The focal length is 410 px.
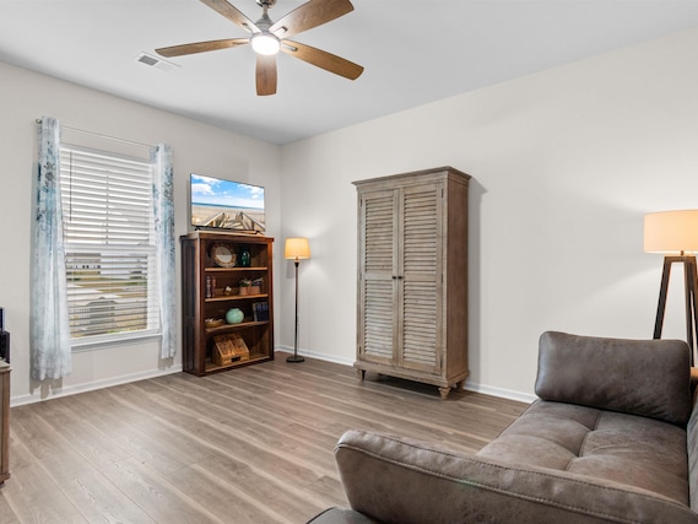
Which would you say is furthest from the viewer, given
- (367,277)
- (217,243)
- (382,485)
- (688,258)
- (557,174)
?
(217,243)

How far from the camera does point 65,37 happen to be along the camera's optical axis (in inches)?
117

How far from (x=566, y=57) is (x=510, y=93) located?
50 cm

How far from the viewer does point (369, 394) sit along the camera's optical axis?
364 centimetres

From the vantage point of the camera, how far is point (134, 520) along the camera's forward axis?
190 cm

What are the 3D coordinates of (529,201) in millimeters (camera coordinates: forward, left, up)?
(3429, -1524, 507)

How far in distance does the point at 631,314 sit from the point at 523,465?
2.88 m

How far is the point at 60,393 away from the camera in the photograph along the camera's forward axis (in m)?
3.66

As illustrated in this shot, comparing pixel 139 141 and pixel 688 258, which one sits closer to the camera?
pixel 688 258

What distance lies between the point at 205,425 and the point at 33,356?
1.69 metres

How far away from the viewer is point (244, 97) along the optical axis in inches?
157

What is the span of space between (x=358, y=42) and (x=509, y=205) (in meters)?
1.81

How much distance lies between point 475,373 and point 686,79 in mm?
2724

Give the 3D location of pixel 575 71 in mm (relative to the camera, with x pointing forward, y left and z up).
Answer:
(3190, -1790, 1498)

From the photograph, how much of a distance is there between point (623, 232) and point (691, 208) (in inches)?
16.4

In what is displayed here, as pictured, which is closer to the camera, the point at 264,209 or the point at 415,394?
the point at 415,394

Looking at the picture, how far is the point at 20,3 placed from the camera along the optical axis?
2588mm

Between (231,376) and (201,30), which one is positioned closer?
(201,30)

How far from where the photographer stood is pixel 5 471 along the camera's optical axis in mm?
2217

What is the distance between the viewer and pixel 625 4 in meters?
2.48

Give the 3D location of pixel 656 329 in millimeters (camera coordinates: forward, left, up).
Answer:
(2565, -1964, -430)

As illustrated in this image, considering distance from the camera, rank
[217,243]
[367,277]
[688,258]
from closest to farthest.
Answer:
[688,258] < [367,277] < [217,243]

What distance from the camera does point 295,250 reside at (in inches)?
195
